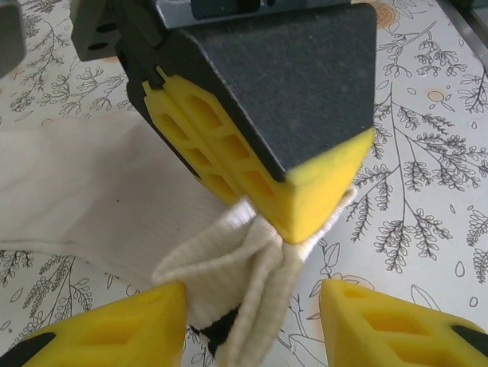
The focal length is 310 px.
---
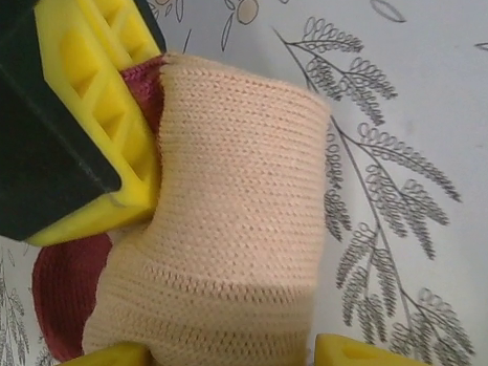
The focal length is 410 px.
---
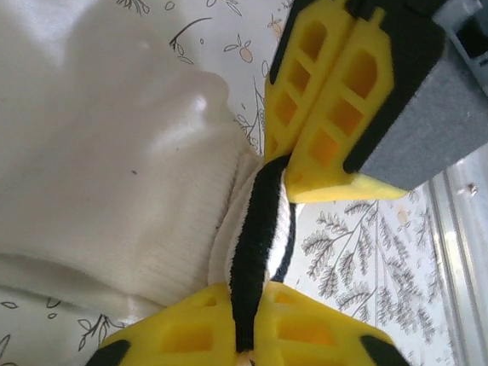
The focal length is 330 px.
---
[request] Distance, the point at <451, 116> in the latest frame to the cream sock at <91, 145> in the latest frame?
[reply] Approximately 10.1 cm.
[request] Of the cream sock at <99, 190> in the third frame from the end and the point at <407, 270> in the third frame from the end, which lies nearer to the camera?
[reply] That would be the point at <407, 270> in the third frame from the end.
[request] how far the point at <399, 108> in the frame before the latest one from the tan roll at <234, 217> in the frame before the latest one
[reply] I get 5.0 cm.
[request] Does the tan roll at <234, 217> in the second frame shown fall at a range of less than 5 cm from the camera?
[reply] no
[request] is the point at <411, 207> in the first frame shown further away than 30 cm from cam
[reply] no
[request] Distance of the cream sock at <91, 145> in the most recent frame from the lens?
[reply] Somewhere near 10.2 cm.
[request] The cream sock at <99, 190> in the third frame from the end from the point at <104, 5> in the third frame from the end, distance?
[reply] I get 12.3 cm.
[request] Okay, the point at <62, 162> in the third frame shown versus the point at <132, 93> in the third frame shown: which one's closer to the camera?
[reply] The point at <62, 162> in the third frame shown is closer.
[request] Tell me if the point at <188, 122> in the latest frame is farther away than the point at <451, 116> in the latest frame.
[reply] yes
